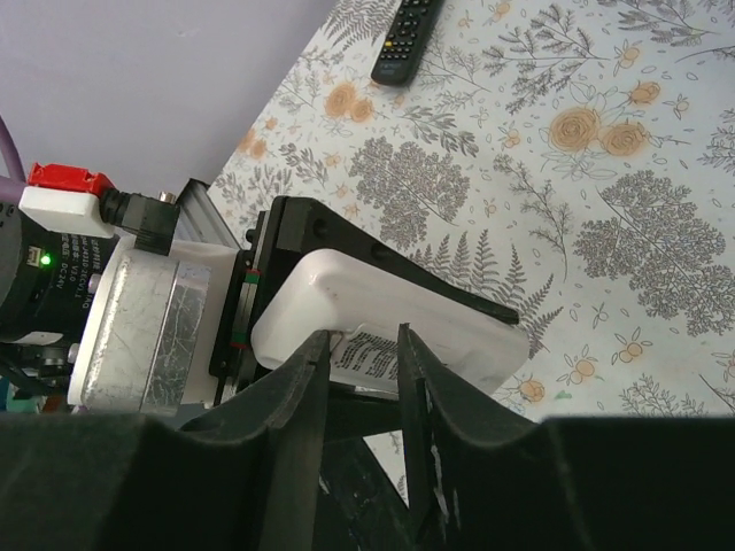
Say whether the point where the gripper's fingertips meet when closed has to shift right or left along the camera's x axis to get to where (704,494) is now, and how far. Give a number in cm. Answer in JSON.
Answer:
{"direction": "right", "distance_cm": 2.4}

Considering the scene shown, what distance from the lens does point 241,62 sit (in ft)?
1.972

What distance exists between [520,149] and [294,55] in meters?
0.387

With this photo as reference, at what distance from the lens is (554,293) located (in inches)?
14.32

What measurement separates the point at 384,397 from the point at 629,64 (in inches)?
13.78

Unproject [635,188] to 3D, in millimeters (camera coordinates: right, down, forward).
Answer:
(206, -70, 343)

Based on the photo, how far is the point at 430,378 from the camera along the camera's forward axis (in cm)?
9.8

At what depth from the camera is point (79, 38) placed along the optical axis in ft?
1.595

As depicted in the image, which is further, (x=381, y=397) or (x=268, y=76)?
(x=268, y=76)

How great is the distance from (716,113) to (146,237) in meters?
0.387

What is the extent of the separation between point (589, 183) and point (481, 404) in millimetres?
337

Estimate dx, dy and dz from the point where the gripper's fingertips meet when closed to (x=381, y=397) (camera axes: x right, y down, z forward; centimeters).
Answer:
(0.7, 3.0, 4.1)

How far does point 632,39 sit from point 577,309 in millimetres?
226

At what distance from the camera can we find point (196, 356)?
0.531 feet

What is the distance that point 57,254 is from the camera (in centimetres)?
17.0

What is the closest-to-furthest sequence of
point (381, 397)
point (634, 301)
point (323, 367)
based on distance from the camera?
point (323, 367), point (381, 397), point (634, 301)

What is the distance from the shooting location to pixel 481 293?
39.8 cm

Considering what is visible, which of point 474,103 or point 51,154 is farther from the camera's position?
point 51,154

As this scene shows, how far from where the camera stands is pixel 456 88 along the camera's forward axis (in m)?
0.452

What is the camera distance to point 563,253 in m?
0.365

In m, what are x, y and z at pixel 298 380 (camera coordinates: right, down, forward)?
(-0.015, 0.022, 0.097)

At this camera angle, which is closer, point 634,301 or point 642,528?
point 642,528

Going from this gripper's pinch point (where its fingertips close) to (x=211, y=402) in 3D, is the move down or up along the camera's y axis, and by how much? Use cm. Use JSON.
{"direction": "down", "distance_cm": 2.7}

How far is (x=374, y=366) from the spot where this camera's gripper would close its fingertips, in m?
0.023

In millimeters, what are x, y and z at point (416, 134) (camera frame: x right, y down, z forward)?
(50, -152, 470)

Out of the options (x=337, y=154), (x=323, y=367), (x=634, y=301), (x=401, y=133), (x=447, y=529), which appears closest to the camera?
(x=447, y=529)

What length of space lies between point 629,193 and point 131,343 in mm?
359
